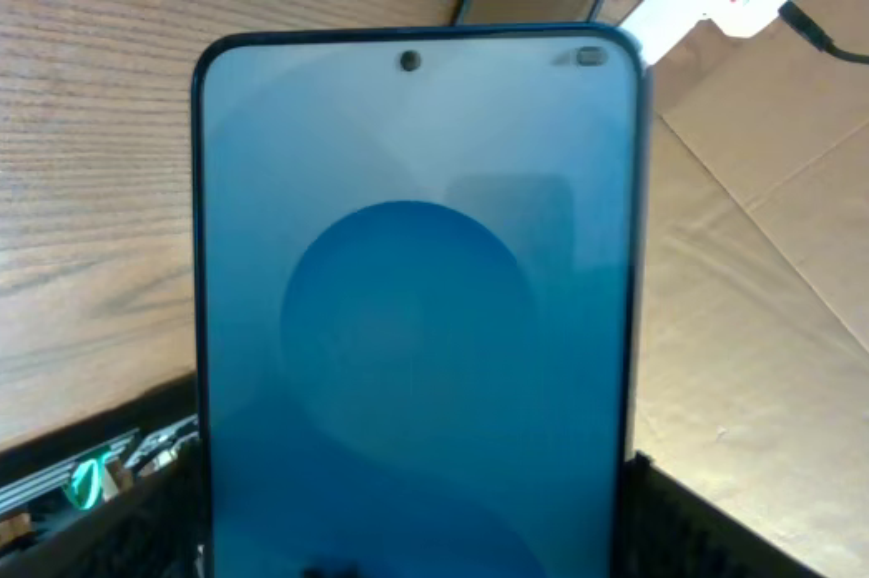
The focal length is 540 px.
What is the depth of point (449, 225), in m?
0.080
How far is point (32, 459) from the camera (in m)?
0.317
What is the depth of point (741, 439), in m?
0.754
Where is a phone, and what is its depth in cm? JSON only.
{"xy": [419, 155], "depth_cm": 7.8}
